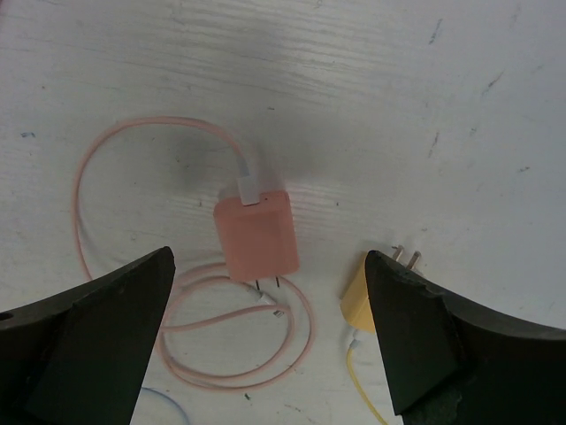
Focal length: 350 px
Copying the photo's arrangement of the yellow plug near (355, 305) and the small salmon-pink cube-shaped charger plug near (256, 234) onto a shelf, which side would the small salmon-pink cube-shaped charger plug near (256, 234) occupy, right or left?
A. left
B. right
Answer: A. left
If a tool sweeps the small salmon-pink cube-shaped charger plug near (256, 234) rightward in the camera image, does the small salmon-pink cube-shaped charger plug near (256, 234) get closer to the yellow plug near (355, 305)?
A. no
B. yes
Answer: B. yes
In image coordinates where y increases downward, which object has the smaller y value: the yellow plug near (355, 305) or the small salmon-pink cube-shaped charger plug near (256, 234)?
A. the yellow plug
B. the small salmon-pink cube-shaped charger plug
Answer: B. the small salmon-pink cube-shaped charger plug
